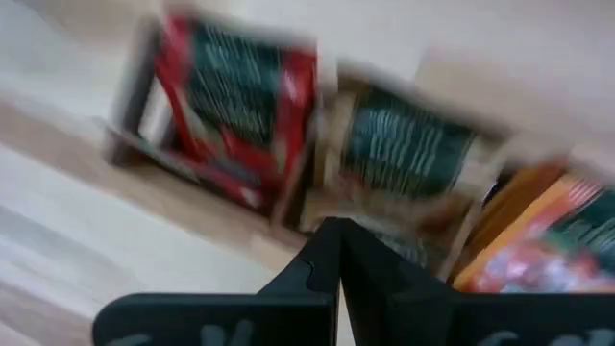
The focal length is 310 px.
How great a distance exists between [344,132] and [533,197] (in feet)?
0.232

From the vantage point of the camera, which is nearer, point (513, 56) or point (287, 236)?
point (287, 236)

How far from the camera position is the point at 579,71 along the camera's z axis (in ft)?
0.541

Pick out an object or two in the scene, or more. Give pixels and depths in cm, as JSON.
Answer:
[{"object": "red packet", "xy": [235, 101], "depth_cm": 13.0}, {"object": "orange packet", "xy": [553, 231], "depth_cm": 11.2}]

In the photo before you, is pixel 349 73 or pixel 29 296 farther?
pixel 29 296

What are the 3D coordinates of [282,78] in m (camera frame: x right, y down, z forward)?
(-0.010, -0.039, 0.126)

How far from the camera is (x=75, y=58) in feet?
0.722

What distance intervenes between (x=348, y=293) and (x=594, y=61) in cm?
18.4

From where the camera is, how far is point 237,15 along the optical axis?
19.7cm

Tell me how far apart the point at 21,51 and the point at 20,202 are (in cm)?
11.2

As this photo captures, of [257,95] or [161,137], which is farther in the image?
[161,137]

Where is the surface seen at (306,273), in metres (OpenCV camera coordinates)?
(-0.001, 0.021, 0.066)

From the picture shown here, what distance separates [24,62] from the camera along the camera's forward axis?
0.228 m

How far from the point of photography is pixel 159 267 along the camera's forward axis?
0.707 feet

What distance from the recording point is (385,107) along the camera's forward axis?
118 mm

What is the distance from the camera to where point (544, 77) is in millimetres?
168

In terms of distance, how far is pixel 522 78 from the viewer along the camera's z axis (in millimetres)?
170
